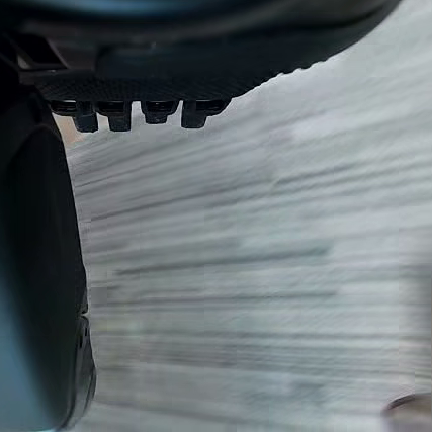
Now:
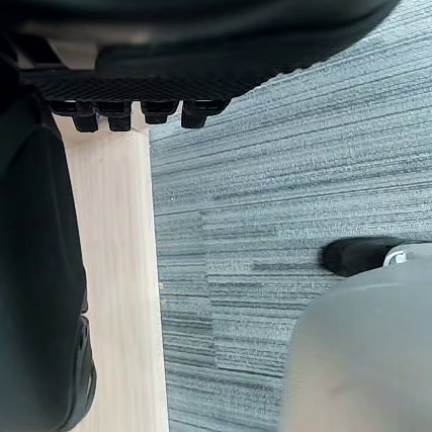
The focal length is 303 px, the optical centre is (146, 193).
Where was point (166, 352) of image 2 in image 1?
hidden
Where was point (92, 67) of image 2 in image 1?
on the gripper
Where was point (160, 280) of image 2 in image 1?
hidden
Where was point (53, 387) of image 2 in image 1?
on the gripper
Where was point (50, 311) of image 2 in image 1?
on the gripper
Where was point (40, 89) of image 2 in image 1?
on the gripper
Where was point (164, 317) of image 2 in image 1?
hidden
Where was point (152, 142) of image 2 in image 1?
hidden
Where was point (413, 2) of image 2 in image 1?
hidden
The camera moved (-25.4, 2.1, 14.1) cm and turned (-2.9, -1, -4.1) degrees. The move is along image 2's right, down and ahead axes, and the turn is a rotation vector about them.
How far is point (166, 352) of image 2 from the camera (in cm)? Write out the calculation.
Match in image 1: hidden, so can't triangulate
Depth by eye ≈ 64.0 cm
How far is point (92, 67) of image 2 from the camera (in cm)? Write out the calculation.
Match in image 1: it moves with the camera, so can't triangulate
Depth by eye ≈ 6.0 cm
